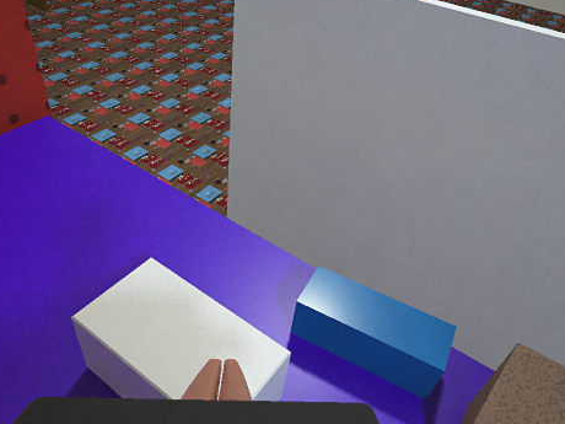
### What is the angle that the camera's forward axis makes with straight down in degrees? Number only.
49

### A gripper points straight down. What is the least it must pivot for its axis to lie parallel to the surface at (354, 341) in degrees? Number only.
0

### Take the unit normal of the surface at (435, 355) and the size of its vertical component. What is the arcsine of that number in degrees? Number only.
90

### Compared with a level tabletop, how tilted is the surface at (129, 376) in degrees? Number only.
90

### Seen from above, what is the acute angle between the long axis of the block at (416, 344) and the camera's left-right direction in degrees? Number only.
27

